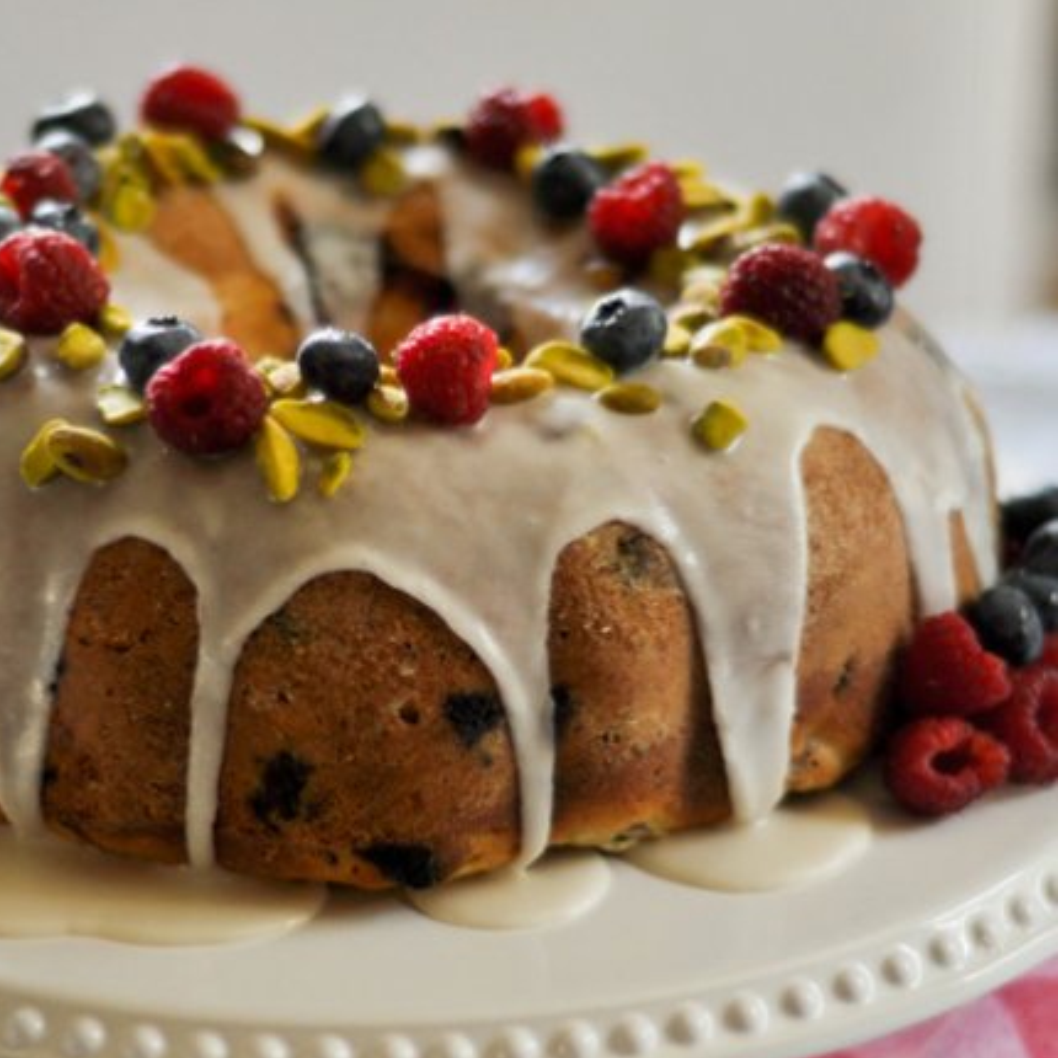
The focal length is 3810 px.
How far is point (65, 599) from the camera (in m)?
0.662
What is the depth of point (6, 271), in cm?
70.2
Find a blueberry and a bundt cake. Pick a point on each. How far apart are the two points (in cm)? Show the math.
Blueberry: pixel (623, 330), depth ≈ 68.0 cm
Bundt cake: pixel (372, 490), depth ≈ 65.5 cm
Offset across the image ≈ 5.4 cm
Depth offset = 68.0 - 65.5 = 2.5 cm
Distance = sqrt(offset across the image^2 + depth offset^2) = sqrt(5.4^2 + 2.5^2) = 6.0 cm
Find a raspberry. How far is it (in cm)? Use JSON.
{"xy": [783, 291], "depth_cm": 70.5}
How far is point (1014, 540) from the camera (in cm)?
76.6
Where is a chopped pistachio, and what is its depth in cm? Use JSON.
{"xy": [318, 421], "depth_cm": 65.9}
